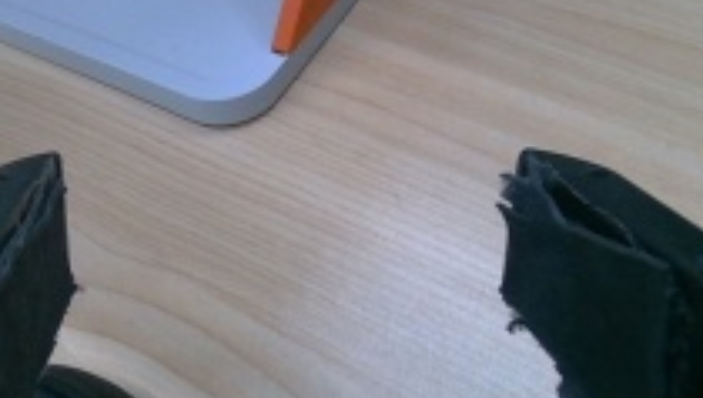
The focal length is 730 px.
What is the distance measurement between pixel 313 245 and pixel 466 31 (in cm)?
10.6

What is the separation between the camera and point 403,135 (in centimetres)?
24.4

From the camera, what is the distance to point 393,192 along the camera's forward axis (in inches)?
9.11

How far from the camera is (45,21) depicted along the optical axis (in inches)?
10.40

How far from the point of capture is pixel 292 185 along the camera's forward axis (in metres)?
0.232

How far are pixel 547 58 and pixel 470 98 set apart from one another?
0.033 meters

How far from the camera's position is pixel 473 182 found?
23.4cm

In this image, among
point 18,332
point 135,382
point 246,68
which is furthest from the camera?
point 246,68

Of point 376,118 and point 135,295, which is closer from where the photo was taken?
point 135,295

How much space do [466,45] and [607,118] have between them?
5.3cm

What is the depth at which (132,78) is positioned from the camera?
24.8 cm

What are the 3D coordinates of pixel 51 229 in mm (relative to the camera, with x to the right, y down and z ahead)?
(-38, 4, 87)

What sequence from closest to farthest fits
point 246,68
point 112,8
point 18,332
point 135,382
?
point 18,332 → point 135,382 → point 246,68 → point 112,8

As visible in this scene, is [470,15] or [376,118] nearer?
[376,118]

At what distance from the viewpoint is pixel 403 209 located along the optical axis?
0.747 feet

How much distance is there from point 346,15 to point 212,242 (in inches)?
4.31

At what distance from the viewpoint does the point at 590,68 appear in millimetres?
261

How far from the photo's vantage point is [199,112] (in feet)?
0.791

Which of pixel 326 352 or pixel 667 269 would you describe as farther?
pixel 326 352

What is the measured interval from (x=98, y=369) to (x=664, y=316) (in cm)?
16.0

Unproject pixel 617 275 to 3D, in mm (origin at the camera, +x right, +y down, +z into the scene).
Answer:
(28, 8, 84)

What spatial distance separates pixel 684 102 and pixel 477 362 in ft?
0.381

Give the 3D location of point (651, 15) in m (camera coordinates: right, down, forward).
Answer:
(0.105, -0.066, 0.276)
